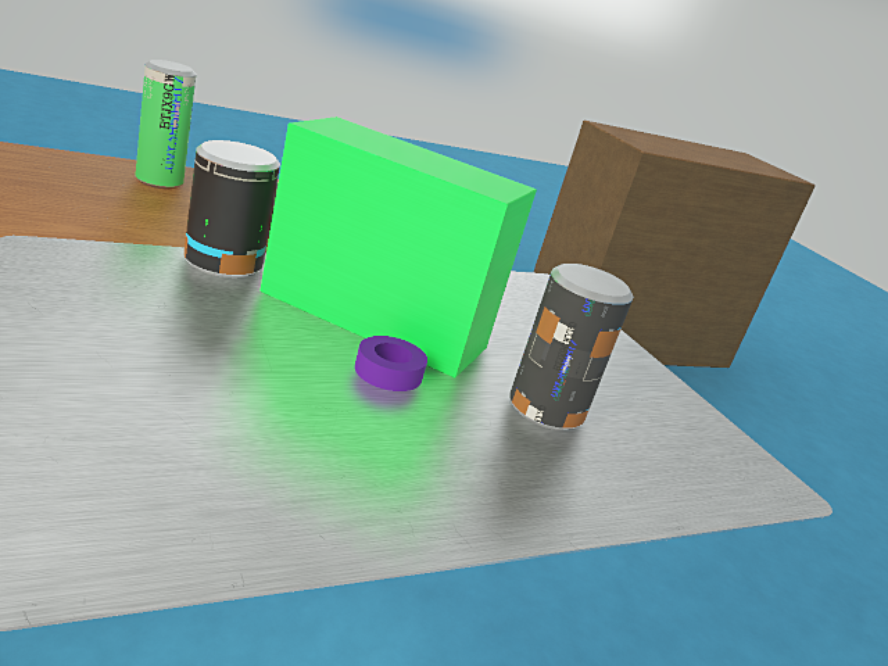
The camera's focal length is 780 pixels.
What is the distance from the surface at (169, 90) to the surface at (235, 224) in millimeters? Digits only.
243
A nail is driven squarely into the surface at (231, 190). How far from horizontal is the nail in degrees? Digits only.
0
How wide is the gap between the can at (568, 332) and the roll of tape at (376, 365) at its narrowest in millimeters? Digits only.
74
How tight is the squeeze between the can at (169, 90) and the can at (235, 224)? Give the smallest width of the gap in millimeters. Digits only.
162
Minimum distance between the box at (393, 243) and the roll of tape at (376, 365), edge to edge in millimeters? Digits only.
8
